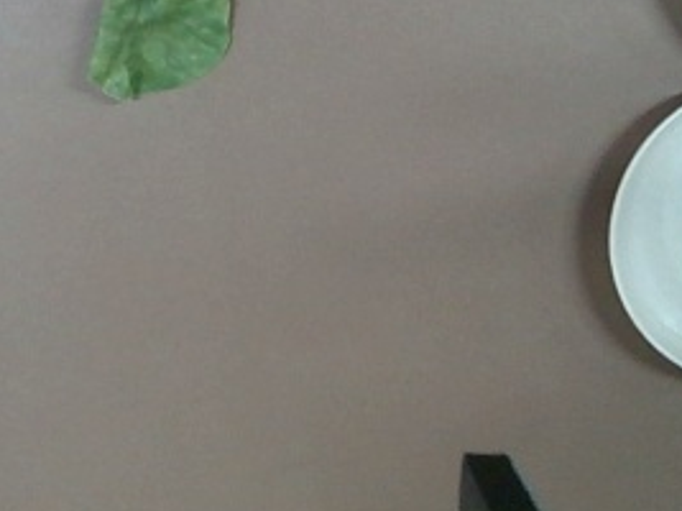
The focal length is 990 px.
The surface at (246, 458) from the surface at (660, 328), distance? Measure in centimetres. 28.1 centimetres
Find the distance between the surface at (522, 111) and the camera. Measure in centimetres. 64.0 centimetres
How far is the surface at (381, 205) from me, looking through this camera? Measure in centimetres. 64.7 centimetres
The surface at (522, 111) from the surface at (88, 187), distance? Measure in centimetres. 28.2 centimetres
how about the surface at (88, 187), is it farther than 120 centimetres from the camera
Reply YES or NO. NO
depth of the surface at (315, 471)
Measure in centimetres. 68.7 centimetres
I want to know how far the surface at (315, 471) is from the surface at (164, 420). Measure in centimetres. 10.7 centimetres
